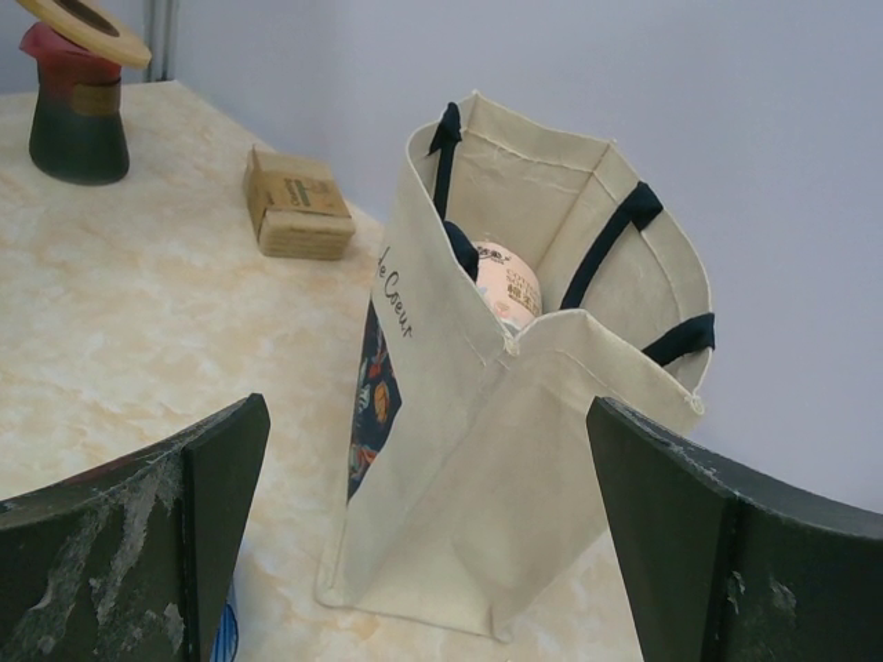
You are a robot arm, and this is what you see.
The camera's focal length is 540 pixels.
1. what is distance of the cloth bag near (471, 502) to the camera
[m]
approx. 0.343 m
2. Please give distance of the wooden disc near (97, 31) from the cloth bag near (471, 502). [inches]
approx. 20.0 in
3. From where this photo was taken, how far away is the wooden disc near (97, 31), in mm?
approx. 468 mm
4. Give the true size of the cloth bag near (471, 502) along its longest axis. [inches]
approx. 15.9 in
